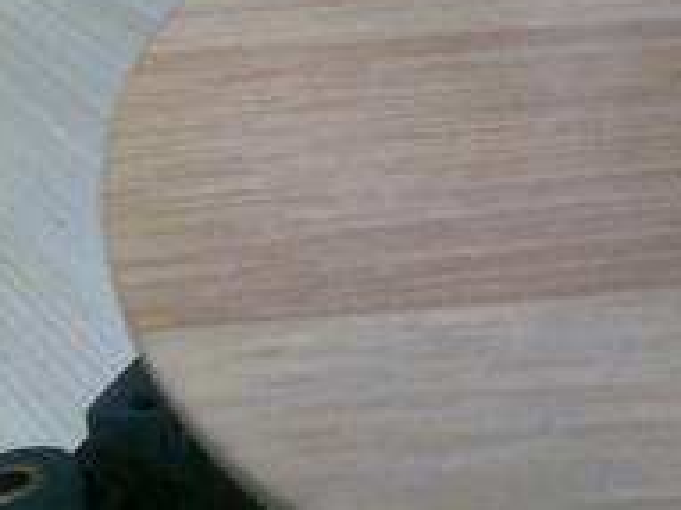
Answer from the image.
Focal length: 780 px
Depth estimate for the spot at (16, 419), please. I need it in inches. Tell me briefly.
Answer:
In camera coordinates, the spot at (16, 419) has a depth of 5.8 inches.
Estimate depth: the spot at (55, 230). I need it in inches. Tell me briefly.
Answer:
The spot at (55, 230) sits 6.8 inches from the camera.
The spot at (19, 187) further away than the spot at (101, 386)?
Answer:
Yes.
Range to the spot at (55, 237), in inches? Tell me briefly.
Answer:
Seen from the camera, the spot at (55, 237) lies at a depth of 6.8 inches.
